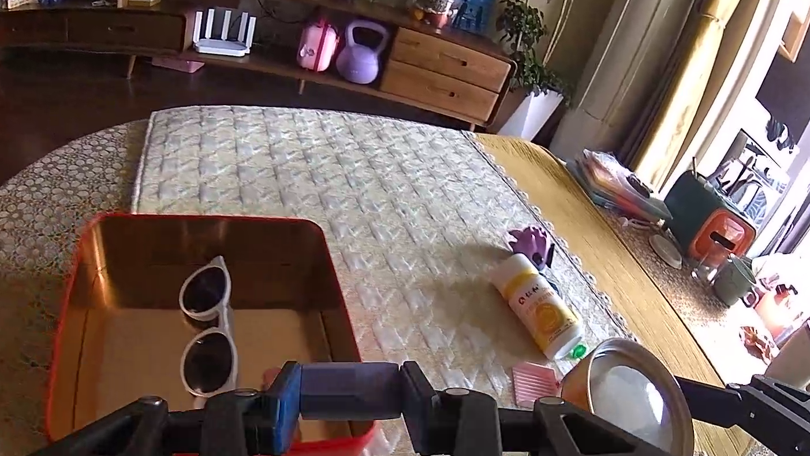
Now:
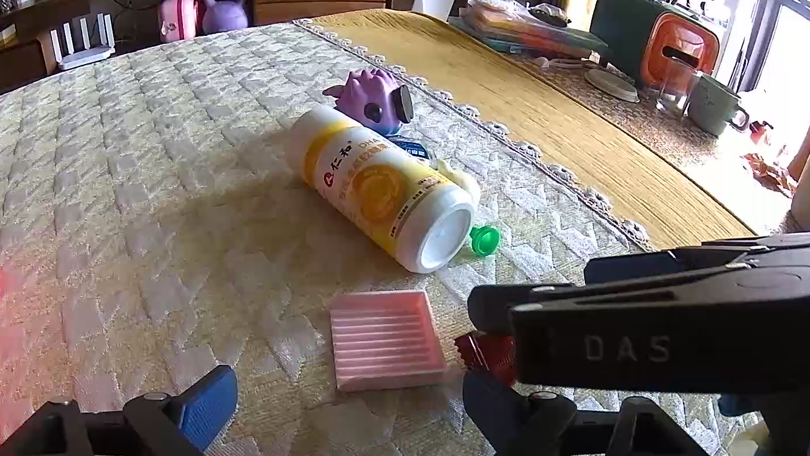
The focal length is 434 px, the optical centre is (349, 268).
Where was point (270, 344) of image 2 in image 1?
[488, 376]
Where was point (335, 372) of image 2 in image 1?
[516, 396]
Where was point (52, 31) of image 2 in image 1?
[198, 12]
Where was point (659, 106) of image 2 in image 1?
[693, 274]
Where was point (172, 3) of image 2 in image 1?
[317, 30]
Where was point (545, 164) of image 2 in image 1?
[612, 311]
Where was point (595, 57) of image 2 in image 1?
[660, 222]
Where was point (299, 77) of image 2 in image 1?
[479, 199]
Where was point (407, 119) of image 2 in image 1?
[550, 264]
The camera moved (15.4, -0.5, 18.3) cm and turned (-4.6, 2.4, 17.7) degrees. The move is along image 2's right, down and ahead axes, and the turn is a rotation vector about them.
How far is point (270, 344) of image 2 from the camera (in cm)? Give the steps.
Match in image 1: (488, 376)
Lens distortion: too large to triangulate
Estimated depth ≈ 17.6 cm
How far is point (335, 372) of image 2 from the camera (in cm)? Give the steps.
Match in image 1: (516, 396)
Lens distortion: too large to triangulate
Estimated depth ≈ 16.5 cm
